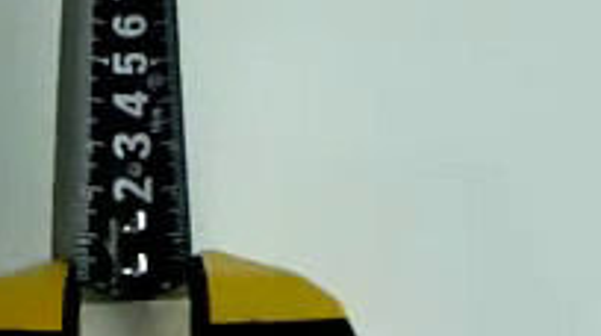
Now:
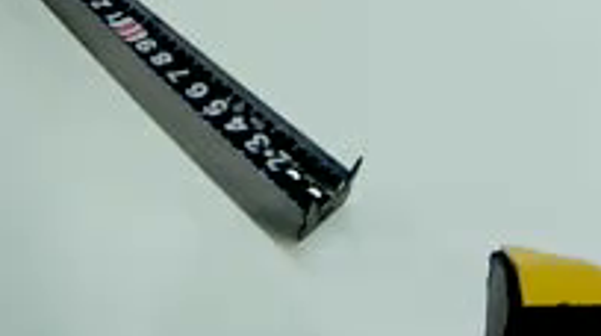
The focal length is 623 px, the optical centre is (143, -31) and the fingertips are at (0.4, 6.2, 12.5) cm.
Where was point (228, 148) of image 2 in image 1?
[88, 130]
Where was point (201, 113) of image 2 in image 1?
[104, 61]
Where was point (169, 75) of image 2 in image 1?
out of view
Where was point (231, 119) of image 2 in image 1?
[133, 91]
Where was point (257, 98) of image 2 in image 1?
[180, 88]
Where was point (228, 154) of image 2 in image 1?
[84, 135]
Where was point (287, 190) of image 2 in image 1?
[104, 237]
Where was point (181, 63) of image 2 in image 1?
out of view
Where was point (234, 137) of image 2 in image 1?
[112, 120]
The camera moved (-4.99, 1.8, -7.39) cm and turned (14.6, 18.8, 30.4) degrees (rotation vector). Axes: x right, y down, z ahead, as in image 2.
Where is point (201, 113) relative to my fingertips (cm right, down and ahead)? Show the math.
Same point in image 1: (104, 61)
Lens distortion: small
Corrected for the turn = (104, 61) rotated by (-14.6, -18.8, -30.4) degrees = (-8, 306)
Parallax in x = -8 − 201 = -209 px
Pixels from centre = -8 − 143 = -151 px
Depth = (focal length × move right − pixels from centre × move ahead) ÷ parallax = (623 × (-4.99) − (-151) × (-7.39)) ÷ (-209) = (-3108.77 − 1115.89) ÷ (-209) = -4224.66 ÷ (-209) = 20.2 cm
Right of the camera = (x − centre x) × depth ÷ focal length = (201 − 143) × 20.2 ÷ 623 = 1.9 cm
Down from the camera = (y − centre y) × depth ÷ focal length = (113 − (-31)) × 20.2 ÷ 623 = 4.7 cm
From the fingertips = (right, down, depth) − fingertips = (1.9, 4.7, 20.2) − (0.4, 6.2, 12.5) = (1.5, -1.5, 7.7) cm
If I closed now, would that point be between the fingertips? no
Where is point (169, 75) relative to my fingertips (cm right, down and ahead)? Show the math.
Same point in image 1: out of view, so can't triangulate
Estimated depth ≈ 21.8 cm
Right of the camera = (x − centre x) × depth ÷ focal length = (169 − 143) × 21.8 ÷ 623 = 0.9 cm
Down from the camera = (y − centre y) × depth ÷ focal length = (75 − (-31)) × 21.8 ÷ 623 = 3.7 cm
From the fingertips = (right, down, depth) − fingertips = (0.9, 3.7, 21.8) − (0.4, 6.2, 12.5) = (0.5, -2.5, 9.3) cm
If I closed now, would that point be between the fingertips? no
